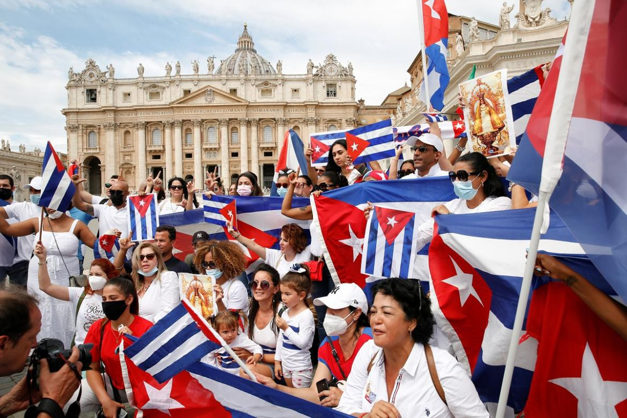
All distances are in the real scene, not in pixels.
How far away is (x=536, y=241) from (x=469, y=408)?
36.1 inches

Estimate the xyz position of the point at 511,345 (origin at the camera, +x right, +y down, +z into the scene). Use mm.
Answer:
(758, 524, 1690)

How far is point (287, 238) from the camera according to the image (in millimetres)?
4676

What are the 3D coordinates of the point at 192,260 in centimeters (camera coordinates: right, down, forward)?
(-146, 62, 532)

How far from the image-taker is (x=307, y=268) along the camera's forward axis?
432 centimetres

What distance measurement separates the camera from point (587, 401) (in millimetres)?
1901

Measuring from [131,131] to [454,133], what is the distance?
60485mm

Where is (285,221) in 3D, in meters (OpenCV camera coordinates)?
(-0.36, 0.15, 5.65)

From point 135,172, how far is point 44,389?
60.8m

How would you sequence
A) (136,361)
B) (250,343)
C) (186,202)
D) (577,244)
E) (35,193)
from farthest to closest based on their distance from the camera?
(186,202), (35,193), (250,343), (136,361), (577,244)

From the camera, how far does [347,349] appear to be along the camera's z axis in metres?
3.06

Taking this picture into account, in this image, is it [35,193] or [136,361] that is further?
[35,193]

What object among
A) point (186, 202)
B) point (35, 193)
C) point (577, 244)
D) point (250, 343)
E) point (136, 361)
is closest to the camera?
point (577, 244)

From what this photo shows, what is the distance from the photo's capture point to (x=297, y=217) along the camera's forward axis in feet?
16.5

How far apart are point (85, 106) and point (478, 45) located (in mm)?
53074

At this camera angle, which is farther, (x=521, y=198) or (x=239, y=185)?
(x=239, y=185)

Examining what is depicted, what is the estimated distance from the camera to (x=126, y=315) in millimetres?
3402

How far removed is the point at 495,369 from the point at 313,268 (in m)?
2.24

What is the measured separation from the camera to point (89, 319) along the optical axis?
3906mm

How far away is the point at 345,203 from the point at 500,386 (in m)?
2.50

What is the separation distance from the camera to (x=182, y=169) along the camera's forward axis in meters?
58.0

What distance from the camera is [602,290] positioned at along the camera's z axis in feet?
5.96

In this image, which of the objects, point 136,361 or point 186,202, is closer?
point 136,361
